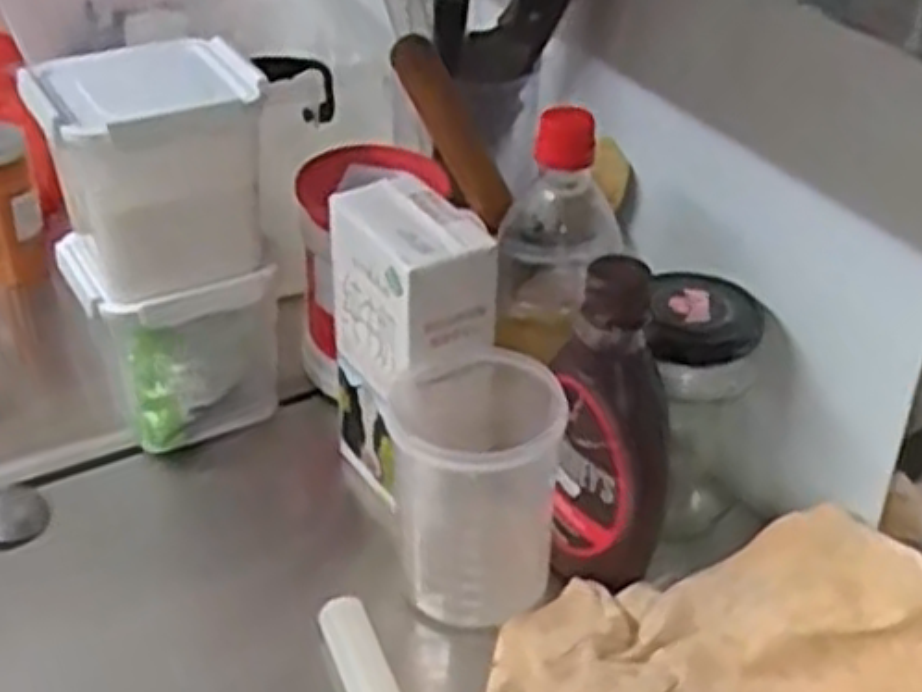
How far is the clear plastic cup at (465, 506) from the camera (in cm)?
70.7
